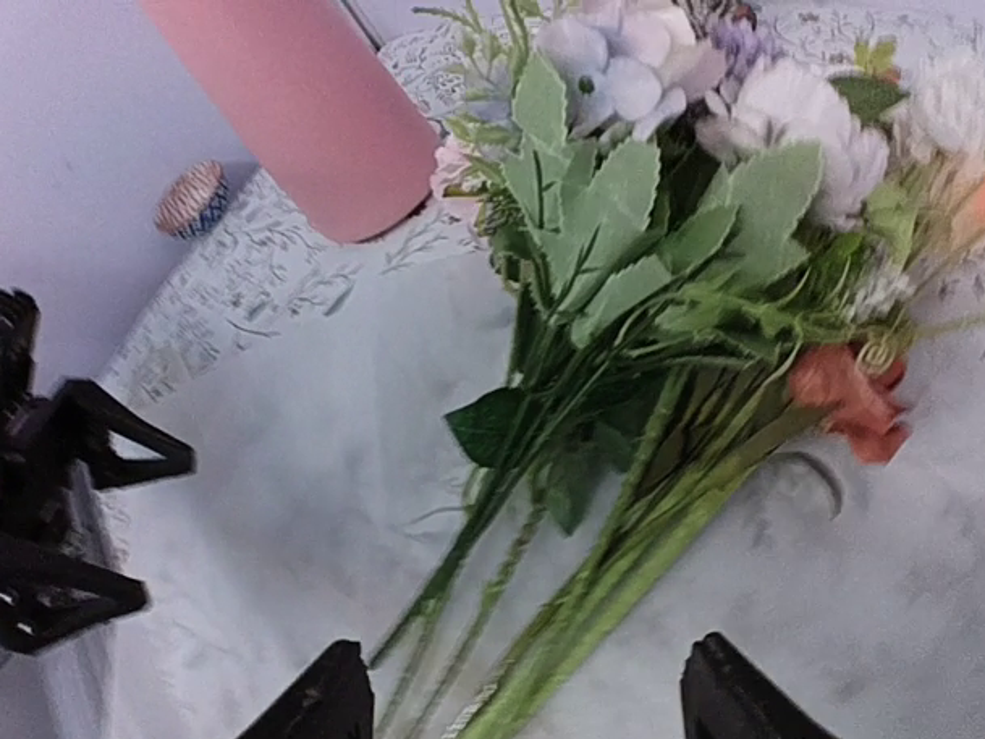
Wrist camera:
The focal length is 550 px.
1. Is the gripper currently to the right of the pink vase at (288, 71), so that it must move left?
yes
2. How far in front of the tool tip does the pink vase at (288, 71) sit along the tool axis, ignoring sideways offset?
About 10.9 in.
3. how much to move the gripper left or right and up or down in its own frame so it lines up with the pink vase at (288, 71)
Left by 5.6 in and up by 5.6 in.
